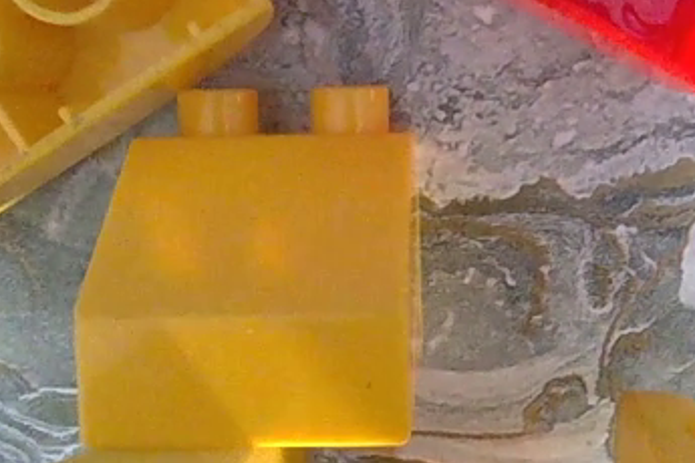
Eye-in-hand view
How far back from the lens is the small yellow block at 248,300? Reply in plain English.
It's roughly 3.0in from the lens.

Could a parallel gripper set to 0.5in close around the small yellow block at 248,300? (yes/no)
No

